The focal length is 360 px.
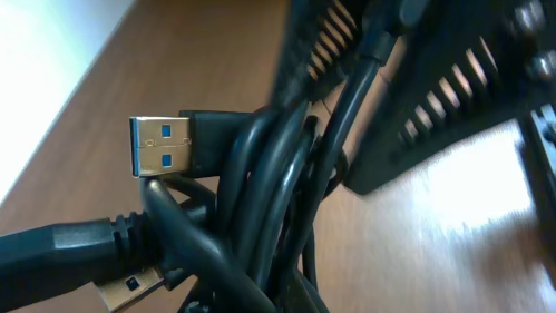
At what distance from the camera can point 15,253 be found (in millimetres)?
76

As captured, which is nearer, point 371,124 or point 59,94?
point 371,124

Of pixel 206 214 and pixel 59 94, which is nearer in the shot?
pixel 206 214

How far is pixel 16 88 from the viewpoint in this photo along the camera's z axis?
21.51 inches

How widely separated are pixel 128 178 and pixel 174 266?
19.31 inches

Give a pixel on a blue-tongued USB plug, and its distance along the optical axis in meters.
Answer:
[164,146], 0.085 meters

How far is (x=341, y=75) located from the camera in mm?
159

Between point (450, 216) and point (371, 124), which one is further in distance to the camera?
point (450, 216)

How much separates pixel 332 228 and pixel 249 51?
0.388m

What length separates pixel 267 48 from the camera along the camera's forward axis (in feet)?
2.229

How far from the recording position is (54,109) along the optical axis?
624mm

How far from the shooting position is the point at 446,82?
0.110 meters

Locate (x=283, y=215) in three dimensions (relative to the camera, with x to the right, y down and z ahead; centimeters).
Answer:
(0.1, 1.4, 8.8)

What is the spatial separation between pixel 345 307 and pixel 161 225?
0.357 metres

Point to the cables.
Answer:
[266, 205]

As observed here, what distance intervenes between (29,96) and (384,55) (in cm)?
65.3

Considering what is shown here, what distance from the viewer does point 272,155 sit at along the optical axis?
8.7 cm

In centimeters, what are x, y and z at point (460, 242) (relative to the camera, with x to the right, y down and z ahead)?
(20.6, 9.7, 41.9)

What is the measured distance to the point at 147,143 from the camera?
81 mm
